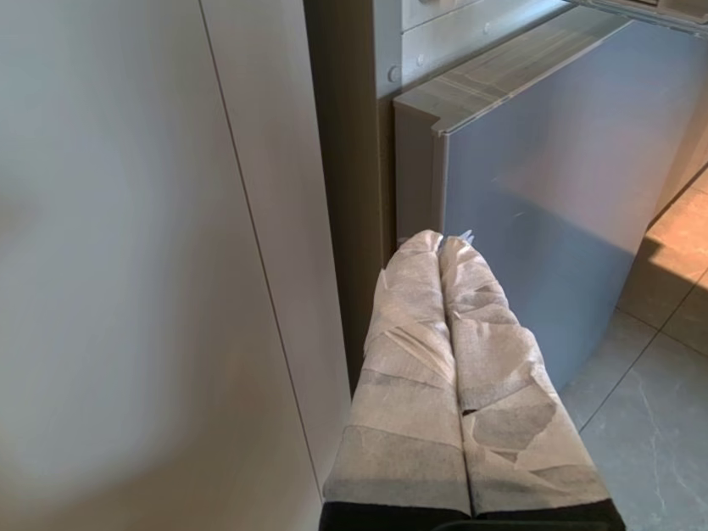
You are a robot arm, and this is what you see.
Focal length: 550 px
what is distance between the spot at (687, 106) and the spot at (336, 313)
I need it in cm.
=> 61.4 cm.
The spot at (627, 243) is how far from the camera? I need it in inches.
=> 35.6 in.
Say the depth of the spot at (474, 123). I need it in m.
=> 0.370 m.
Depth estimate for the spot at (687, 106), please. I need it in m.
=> 0.768 m.
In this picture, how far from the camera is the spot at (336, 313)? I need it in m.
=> 0.526 m.
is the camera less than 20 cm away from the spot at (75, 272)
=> No.
